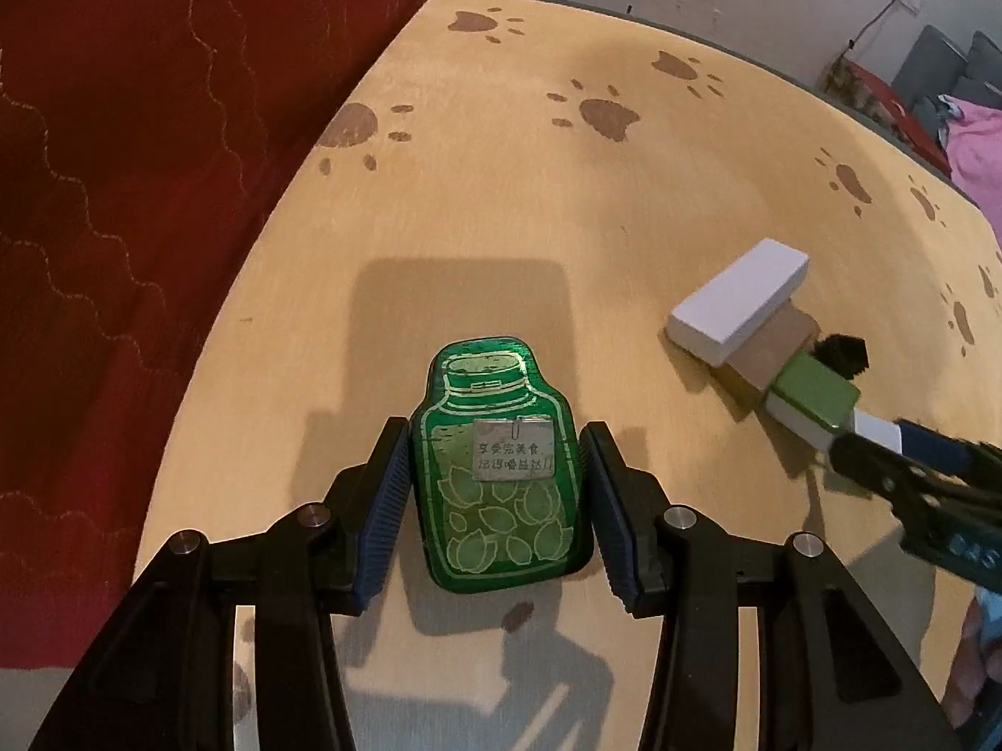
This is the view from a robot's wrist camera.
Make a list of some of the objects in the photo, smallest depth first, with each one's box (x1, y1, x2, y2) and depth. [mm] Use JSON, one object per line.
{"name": "green and white block", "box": [765, 353, 860, 452], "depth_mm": 155}
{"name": "white rectangular block", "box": [764, 391, 835, 452], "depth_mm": 161}
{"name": "small black object", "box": [813, 334, 869, 380], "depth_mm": 169}
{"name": "brown block", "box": [714, 301, 819, 410], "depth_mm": 170}
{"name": "white rectangular block", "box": [666, 239, 809, 367], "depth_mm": 171}

